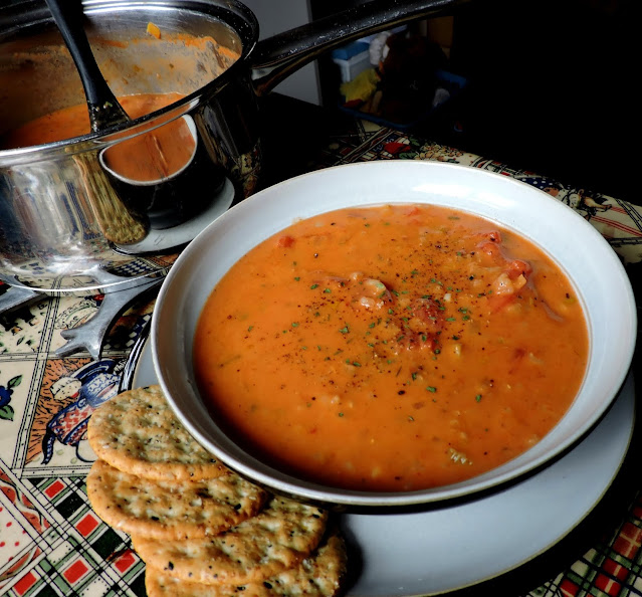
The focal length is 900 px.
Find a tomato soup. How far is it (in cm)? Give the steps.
Pixel: (390, 347)
Edges: (194, 356), (586, 338)
Span in the image = sqrt((586 - 194)^2 + (356 - 338)^2) = 392 px
Physical span ≈ 16.1 cm
Depth = focal length * physical span / span in the image = 900 * 16.1 / 392 = 37.0 cm
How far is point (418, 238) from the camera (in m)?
0.423
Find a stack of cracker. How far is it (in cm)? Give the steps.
Pixel: (202, 511)
Edges: (89, 436), (329, 595)
Span in the image = sqrt((329 - 89)^2 + (595 - 436)^2) = 288 px
Physical span ≈ 10.3 cm
Depth = focal length * physical span / span in the image = 900 * 10.3 / 288 = 32.2 cm
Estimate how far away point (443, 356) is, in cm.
36.2
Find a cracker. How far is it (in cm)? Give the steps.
Pixel: (242, 546)
Edges: (150, 566), (325, 528)
Span in the image = sqrt((325 - 150)^2 + (566 - 528)^2) = 179 px
Physical span ≈ 6.3 cm
Depth = focal length * physical span / span in the image = 900 * 6.3 / 179 = 31.7 cm
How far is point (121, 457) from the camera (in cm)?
33.4
